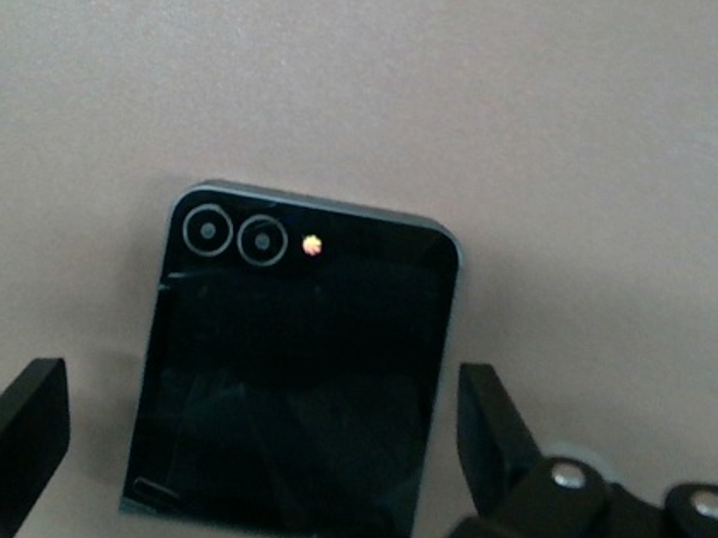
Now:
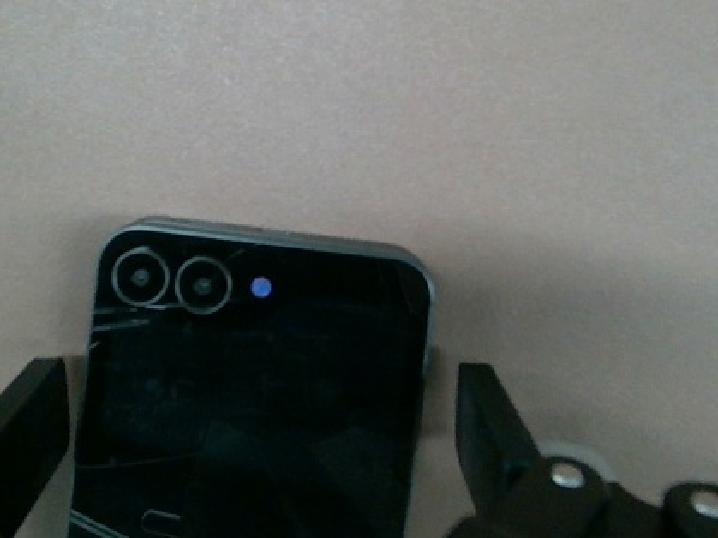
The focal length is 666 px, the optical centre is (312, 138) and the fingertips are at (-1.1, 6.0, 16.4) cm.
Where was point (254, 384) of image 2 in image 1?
[298, 333]
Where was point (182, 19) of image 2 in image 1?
[247, 5]
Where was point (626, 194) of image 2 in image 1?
[630, 182]
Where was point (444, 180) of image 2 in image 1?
[471, 162]
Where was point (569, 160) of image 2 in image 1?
[582, 149]
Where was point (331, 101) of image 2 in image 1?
[375, 86]
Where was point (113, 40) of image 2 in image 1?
[185, 20]
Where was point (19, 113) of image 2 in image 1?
[96, 81]
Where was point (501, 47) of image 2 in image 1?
[527, 46]
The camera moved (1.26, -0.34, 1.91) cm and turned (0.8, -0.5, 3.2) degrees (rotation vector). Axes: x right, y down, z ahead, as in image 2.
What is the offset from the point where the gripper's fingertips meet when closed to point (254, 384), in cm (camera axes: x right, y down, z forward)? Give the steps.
In image 1: (298, 333)
Lens distortion: small
Without the rotation = (298, 333) rotated by (-0.8, 0.5, -3.2) degrees = (315, 343)
Parallax in x = 315 - 254 = 61 px
Pixels from centre = 315 - 312 = 3 px
Depth = (focal length * move right - pixels from centre * move ahead) / parallax = (666 * 1.26 - 3 * 1.91) / 61 = (839.16 - 5.73) / 61 = 833.43 / 61 = 13.7 cm
Right of the camera = (x - centre x) * depth / focal length = (254 - 312) * 13.7 / 666 = -1.2 cm
Down from the camera = (y - centre y) * depth / focal length = (384 - 138) * 13.7 / 666 = 5.1 cm
Offset = (right, down, depth) - fingertips = (-1.2, 5.1, 13.7) - (-1.1, 6.0, 16.4) = (-0.1, -0.9, -2.7) cm
Would the fingertips close on that exact spot? maybe
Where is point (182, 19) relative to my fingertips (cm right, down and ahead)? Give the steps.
In image 1: (247, 5)
Lens distortion: small
Without the rotation = (247, 5) rotated by (-0.8, 0.5, -3.2) degrees = (246, 18)
Parallax in x = 246 - 182 = 64 px
Pixels from centre = 246 - 312 = -66 px
Depth = (focal length * move right - pixels from centre * move ahead) / parallax = (666 * 1.26 - (-66) * 1.91) / 64 = (839.16 - (-126.06)) / 64 = 965.22 / 64 = 15.1 cm
Right of the camera = (x - centre x) * depth / focal length = (182 - 312) * 15.1 / 666 = -2.9 cm
Down from the camera = (y - centre y) * depth / focal length = (19 - 138) * 15.1 / 666 = -2.7 cm
Offset = (right, down, depth) - fingertips = (-2.9, -2.7, 15.1) - (-1.1, 6.0, 16.4) = (-1.8, -8.7, -1.3) cm
Would the fingertips close on that exact spot? no
